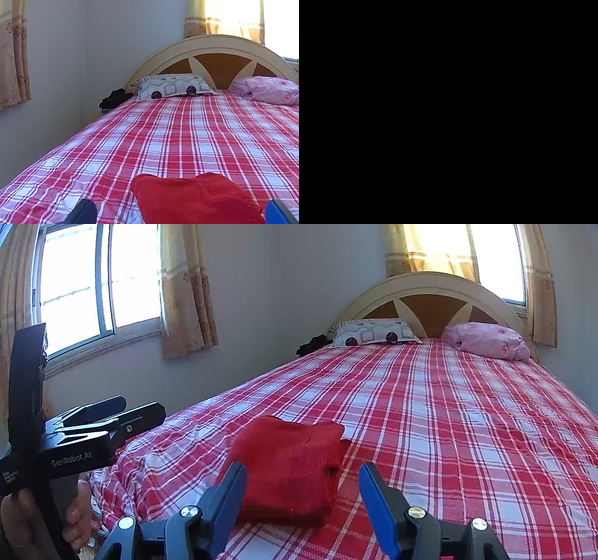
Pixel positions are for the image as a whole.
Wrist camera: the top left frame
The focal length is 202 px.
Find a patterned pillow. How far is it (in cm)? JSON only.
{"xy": [171, 85], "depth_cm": 147.0}
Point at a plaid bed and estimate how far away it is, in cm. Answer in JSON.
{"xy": [284, 148], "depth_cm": 66.4}
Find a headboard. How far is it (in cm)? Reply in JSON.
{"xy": [211, 50], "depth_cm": 175.5}
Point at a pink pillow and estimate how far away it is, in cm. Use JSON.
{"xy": [271, 89], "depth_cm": 140.8}
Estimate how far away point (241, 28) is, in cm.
168.4
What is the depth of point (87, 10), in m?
1.720
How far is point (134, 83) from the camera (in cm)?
164.9
